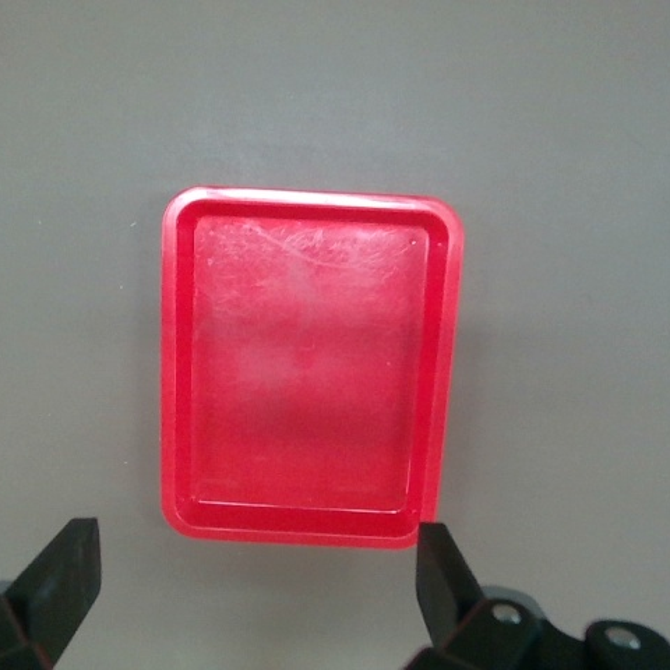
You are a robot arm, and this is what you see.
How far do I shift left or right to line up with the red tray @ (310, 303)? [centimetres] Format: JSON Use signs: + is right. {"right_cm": 2.5}
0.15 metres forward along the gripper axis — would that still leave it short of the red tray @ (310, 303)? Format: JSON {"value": true}
